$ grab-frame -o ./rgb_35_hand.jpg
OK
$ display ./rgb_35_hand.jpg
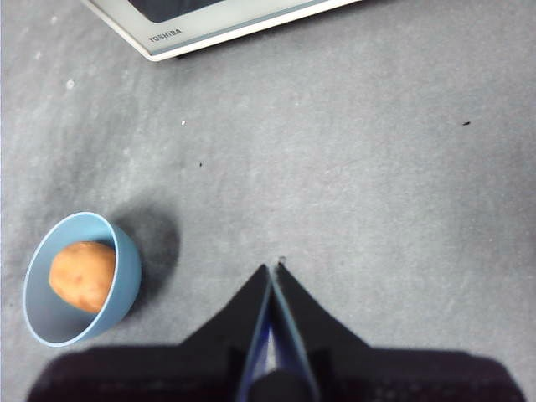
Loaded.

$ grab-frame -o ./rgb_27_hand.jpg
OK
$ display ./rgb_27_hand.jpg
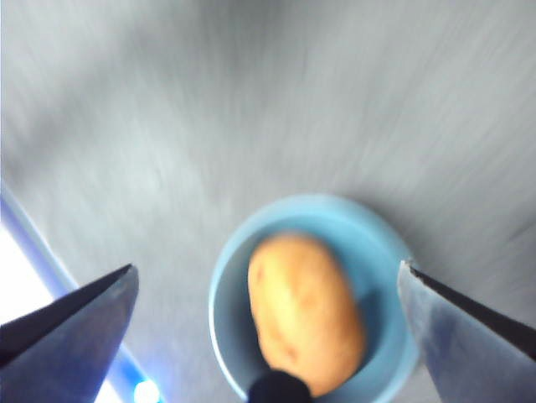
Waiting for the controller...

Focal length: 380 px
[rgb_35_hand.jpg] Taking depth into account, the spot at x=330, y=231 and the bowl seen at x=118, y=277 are 0.18 m apart.
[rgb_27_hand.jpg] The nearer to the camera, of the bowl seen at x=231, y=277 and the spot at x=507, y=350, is the spot at x=507, y=350.
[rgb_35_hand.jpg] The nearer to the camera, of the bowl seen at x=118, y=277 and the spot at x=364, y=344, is the spot at x=364, y=344.
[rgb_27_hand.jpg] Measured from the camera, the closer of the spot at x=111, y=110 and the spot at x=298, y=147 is the spot at x=298, y=147.
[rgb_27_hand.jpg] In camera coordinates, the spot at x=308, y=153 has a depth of 0.29 m.
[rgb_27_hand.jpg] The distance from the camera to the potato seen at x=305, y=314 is 0.21 m.
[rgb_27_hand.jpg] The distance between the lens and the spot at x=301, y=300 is 0.21 m.
